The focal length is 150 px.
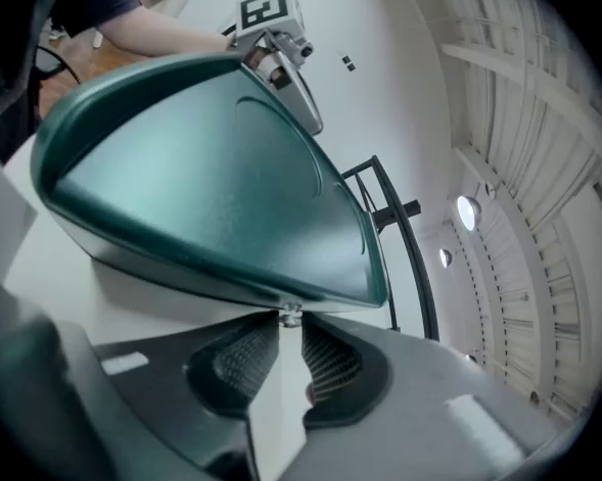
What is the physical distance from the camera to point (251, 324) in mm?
85

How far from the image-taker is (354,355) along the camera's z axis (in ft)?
0.186

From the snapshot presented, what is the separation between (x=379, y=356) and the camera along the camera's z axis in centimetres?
5.1

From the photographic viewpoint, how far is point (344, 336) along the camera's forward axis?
70 mm

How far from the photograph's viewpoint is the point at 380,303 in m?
0.156

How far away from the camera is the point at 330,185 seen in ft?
0.457

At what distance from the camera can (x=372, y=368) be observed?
0.046 m
